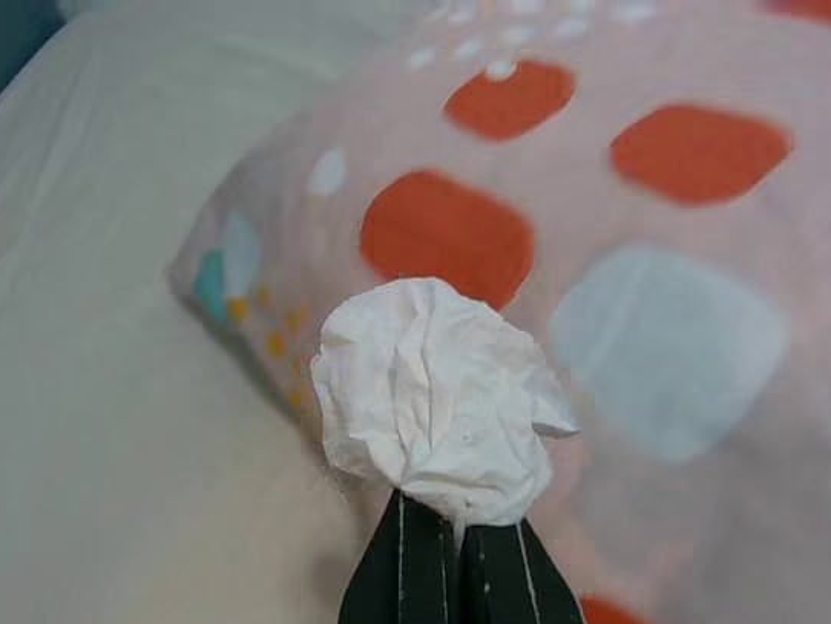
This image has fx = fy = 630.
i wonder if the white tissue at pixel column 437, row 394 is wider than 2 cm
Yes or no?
Yes

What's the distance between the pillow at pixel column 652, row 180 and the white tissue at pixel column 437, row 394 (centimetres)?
12.1 cm

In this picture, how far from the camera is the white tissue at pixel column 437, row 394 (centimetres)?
9.8 cm

